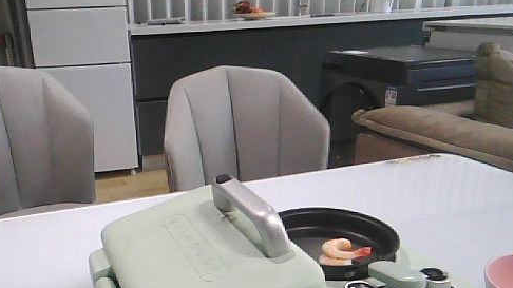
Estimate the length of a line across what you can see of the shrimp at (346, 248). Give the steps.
Physical size: about 5.7 cm
Opposite edges: (322, 248), (371, 248)
Size in pixels = 371 - 322 = 49 px
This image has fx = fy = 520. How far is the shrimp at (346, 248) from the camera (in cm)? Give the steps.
Depth = focal length * physical size / size in pixels = 520 * 5.7 / 49 = 60.5 cm
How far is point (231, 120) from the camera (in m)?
1.508
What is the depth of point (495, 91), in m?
1.797
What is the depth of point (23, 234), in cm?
84.2
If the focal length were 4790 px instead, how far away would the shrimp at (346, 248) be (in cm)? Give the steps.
Depth = focal length * physical size / size in pixels = 4790 * 5.7 / 49 = 557.2 cm
